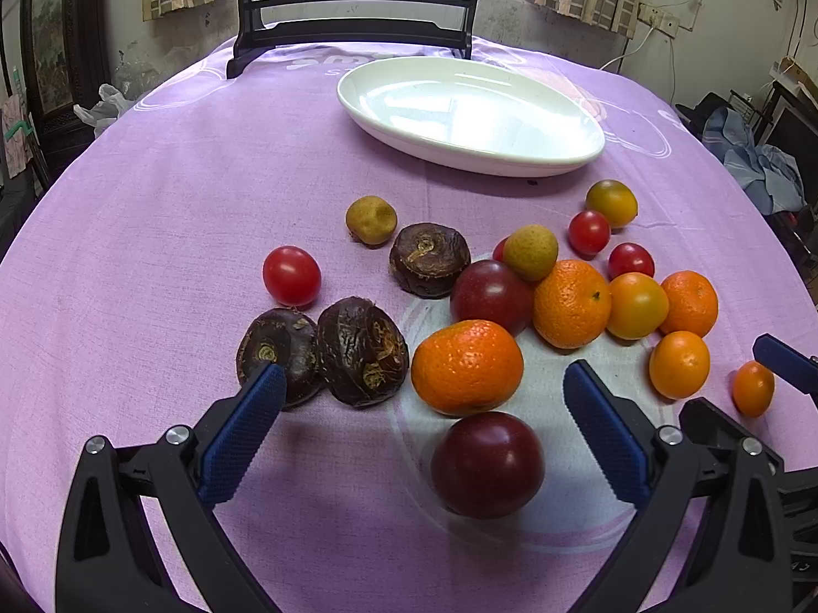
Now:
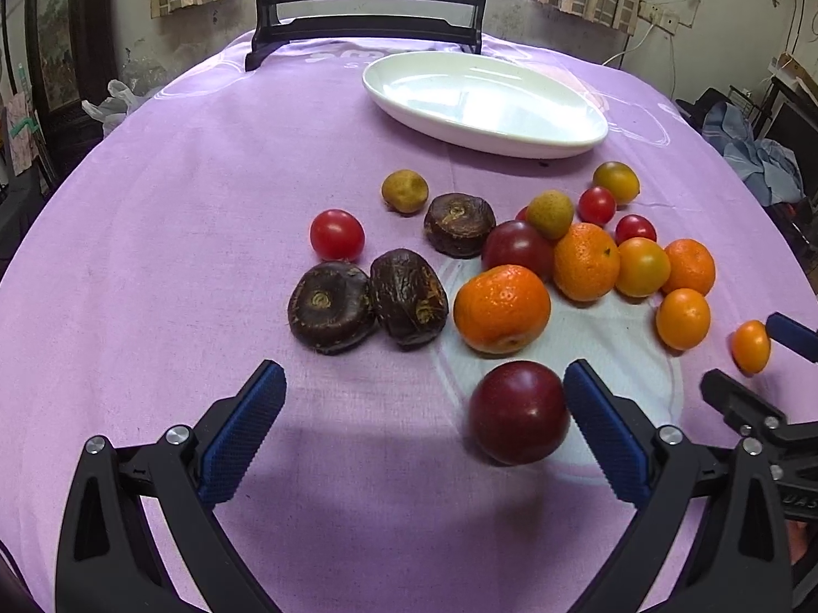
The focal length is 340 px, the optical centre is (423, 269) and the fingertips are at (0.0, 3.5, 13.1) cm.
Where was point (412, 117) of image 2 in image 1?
[386, 133]
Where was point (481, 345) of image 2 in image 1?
[441, 410]
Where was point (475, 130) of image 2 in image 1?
[454, 149]
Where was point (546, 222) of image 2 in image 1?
[525, 263]
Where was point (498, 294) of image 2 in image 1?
[458, 360]
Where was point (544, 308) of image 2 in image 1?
[513, 373]
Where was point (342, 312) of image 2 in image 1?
[287, 370]
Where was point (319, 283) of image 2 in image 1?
[265, 334]
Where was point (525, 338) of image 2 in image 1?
[492, 403]
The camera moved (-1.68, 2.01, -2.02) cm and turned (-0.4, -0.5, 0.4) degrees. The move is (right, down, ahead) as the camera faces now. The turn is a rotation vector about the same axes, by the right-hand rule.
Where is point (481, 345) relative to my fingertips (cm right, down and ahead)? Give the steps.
Match in image 1: (441, 410)
Lens distortion: too large to triangulate
Depth ≈ 14.1 cm
Right of the camera = (x − centre x) × depth / focal length = (481 − 423) × 14.1 / 340 = 2.4 cm
Down from the camera = (y − centre y) × depth / focal length = (345 − 269) × 14.1 / 340 = 3.2 cm
From the fingertips = (right, down, depth) − fingertips = (2.4, 3.2, 14.1) − (0.0, 3.5, 13.1) = (2.4, -0.3, 1.0) cm
Between the fingers? maybe
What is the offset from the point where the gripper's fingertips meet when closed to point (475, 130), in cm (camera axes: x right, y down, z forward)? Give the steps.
Match in image 1: (454, 149)
Lens distortion: too large to triangulate
Depth ≈ 22.3 cm
Right of the camera ≈ 3.7 cm
Down from the camera ≈ -9.8 cm
From the fingertips = (right, down, depth) − fingertips = (3.7, -9.8, 22.3) − (0.0, 3.5, 13.1) = (3.7, -13.3, 9.2) cm
Between the fingers? no
